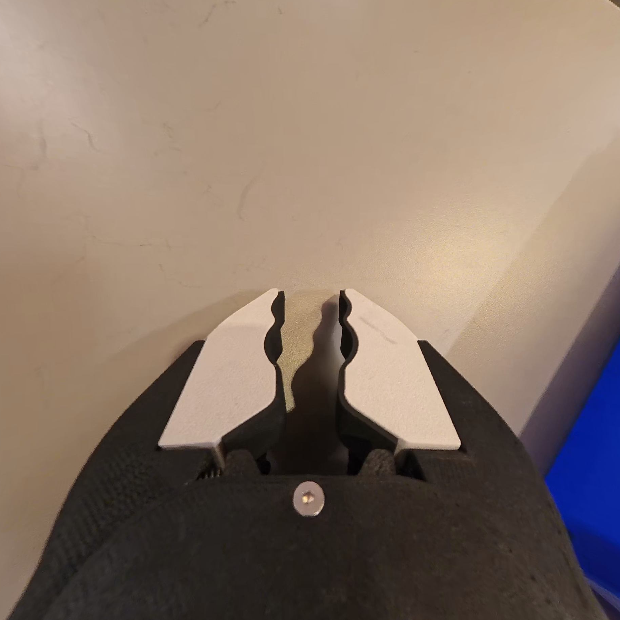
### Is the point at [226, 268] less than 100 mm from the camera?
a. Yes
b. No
b

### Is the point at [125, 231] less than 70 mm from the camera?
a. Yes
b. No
b

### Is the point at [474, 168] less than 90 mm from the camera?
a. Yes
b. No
b

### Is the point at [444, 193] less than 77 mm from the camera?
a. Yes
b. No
b

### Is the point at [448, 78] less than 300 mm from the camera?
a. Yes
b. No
a

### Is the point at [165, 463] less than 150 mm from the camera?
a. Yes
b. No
a

